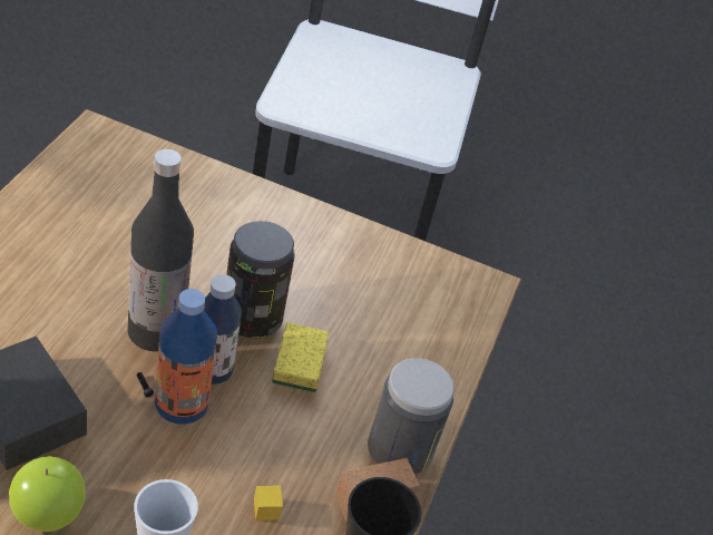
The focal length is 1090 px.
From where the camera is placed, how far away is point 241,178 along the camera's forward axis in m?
1.721

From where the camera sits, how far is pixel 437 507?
2.204 meters

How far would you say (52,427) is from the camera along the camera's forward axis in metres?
1.276

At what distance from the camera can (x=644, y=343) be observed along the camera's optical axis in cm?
264.6

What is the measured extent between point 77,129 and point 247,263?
0.509 metres

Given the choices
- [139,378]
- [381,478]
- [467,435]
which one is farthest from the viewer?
[467,435]

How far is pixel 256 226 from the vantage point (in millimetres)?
1428

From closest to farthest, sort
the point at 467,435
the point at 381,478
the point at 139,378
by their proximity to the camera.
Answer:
the point at 381,478 → the point at 139,378 → the point at 467,435

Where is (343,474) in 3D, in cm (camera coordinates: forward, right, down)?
(129.4, -1.5, 24.5)

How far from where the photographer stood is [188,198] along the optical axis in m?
1.666

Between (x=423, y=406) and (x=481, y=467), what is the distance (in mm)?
1067

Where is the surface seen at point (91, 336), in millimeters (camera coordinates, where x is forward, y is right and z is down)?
(1442, -351, 91)

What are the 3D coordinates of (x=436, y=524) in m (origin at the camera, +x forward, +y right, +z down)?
(2.176, 0.159, 0.512)

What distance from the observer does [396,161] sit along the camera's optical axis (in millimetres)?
2271

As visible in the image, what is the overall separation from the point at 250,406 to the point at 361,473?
0.189 metres

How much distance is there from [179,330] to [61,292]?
0.981 ft

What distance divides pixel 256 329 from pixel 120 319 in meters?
0.185

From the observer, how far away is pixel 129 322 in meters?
1.432

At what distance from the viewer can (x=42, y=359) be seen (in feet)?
4.388

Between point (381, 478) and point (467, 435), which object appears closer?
point (381, 478)

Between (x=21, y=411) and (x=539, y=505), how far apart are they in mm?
1284

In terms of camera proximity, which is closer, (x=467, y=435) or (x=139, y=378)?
(x=139, y=378)
